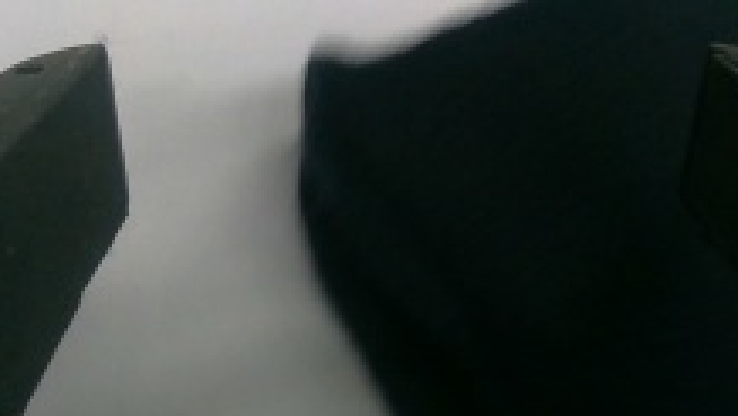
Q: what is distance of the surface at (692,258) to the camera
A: 11.0 cm
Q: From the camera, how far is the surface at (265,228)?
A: 12.3 cm
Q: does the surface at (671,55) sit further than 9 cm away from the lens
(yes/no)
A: yes
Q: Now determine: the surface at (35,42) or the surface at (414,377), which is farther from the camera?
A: the surface at (35,42)
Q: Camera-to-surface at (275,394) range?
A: 11.4 cm
